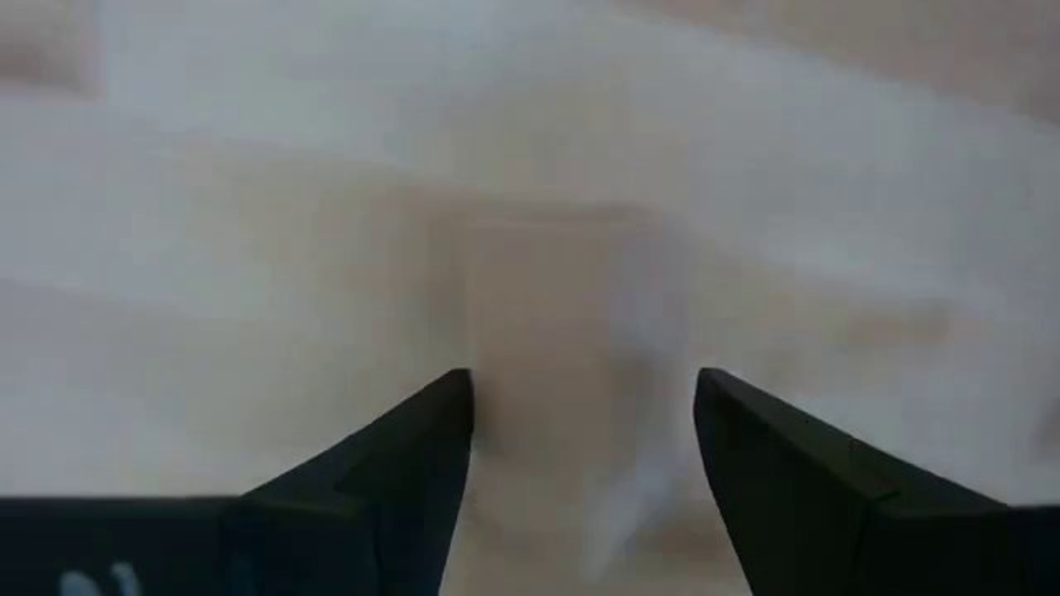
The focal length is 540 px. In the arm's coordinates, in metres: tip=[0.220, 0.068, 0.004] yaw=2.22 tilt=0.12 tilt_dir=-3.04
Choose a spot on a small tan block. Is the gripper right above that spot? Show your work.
Small tan block: pixel (555, 307)
Where the gripper would land: (579, 363)
Gap right in the image ≈ -0.006 m
Gap up in the image ≈ 0.013 m
Image right, in the arm's axes = (cos(yaw), sin(yaw)) = (cos(2.22), sin(2.22)) = (-0.605, 0.797)
Image up, in the arm's axes = (-sin(yaw), cos(yaw)) = (-0.797, -0.605)
Move = gap right × image right + gap up × image up = -0.006 × (-0.605, 0.797) + 0.013 × (-0.797, -0.605) = (-0.007, -0.013) m
Goal = tip + move = (0.220, 0.068) + (-0.007, -0.013) = (0.213, 0.055) m
Distance to move = √((-0.007)² + (-0.013)²) = 0.015 m
Lined up (within 0.02 m)? 0.015 < 0.02, so yes
